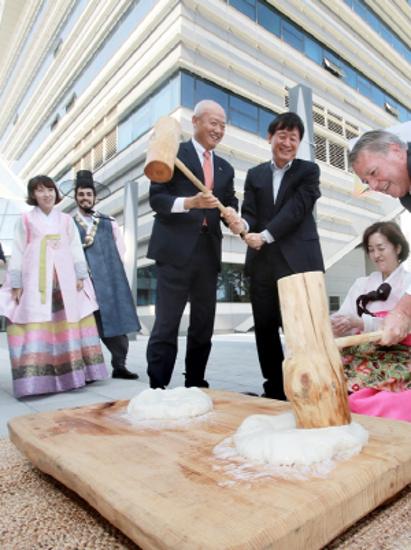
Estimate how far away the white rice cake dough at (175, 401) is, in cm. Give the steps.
Endpoints: (127, 406), (212, 402)
Real size ≈ 34.0 cm
Apparent size = √((212 - 127)² + (406 - 402)²) = 85 px
Focal length ≈ 400 px
Distance = focal length · real size / apparent size = 400 · 34.0 / 85 = 160.0 cm
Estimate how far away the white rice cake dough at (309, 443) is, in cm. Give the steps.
Endpoints: (232, 438), (368, 438)
Real size ≈ 37.8 cm
Apparent size = 368 - 232 = 136 px
Distance = focal length · real size / apparent size = 400 · 37.8 / 136 = 111.2 cm
